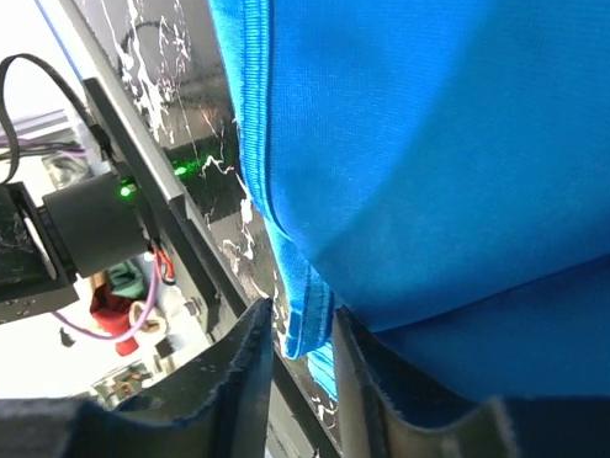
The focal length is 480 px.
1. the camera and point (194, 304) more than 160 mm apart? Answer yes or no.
Yes.
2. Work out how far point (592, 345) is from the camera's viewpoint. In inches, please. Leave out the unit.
3.1
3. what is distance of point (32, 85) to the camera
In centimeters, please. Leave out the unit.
60.2
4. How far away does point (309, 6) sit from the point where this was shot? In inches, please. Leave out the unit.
3.5
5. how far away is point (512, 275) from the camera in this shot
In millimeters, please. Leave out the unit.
91
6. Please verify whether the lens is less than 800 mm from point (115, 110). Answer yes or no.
Yes.
